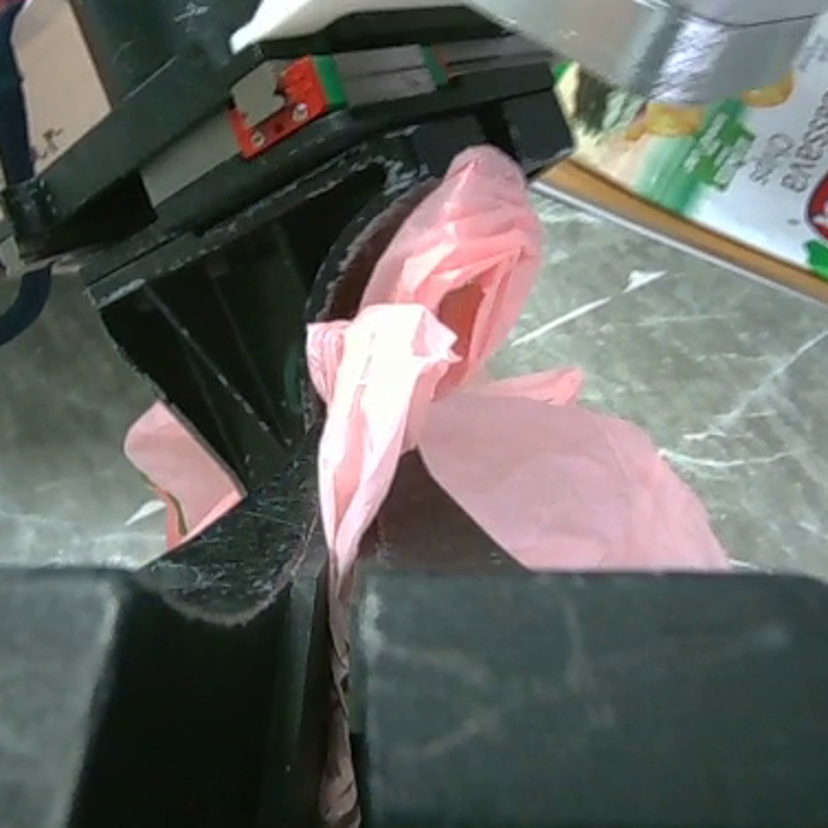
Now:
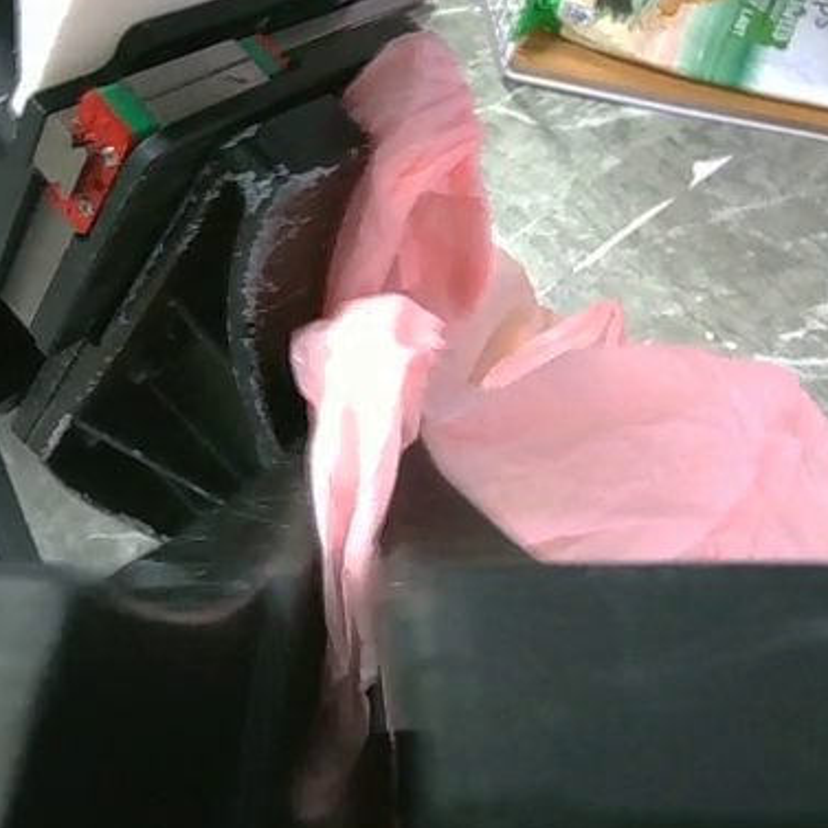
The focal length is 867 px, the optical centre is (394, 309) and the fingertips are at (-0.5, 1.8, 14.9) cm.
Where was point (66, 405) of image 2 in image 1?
[144, 271]
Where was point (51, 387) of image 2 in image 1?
[137, 252]
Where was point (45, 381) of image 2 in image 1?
[133, 245]
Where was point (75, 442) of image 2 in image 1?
[132, 302]
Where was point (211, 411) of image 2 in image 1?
[258, 316]
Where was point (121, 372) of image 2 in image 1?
[203, 263]
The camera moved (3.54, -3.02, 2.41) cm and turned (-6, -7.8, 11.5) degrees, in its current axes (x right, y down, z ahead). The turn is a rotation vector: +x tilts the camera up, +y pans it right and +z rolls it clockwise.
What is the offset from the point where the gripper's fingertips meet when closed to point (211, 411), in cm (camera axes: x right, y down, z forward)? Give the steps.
Same point in image 1: (258, 316)
Lens distortion: small
Without the rotation = (258, 316) rotated by (6, 7.8, -11.5) degrees = (371, 241)
Shift in y = 241 - 411 = -170 px
Pixels from centre = 241 - 309 = -68 px
Depth = (focal length * move down - pixels from centre * move ahead) / shift = (867 * (-3.02) - (-68) * 2.41) / (-170) = (-2618.34 - (-163.88)) / (-170) = -2454.46 / (-170) = 14.4 cm
Right of the camera = (x - centre x) * depth / focal length = (211 - 394) * 14.4 / 867 = -3.0 cm
Down from the camera = (y - centre y) * depth / focal length = (411 - 309) * 14.4 / 867 = 1.7 cm
Offset = (right, down, depth) - fingertips = (-3.0, 1.7, 14.4) - (-0.5, 1.8, 14.9) = (-2.5, -0.1, -0.5) cm
Is that point where the fingertips would close? maybe
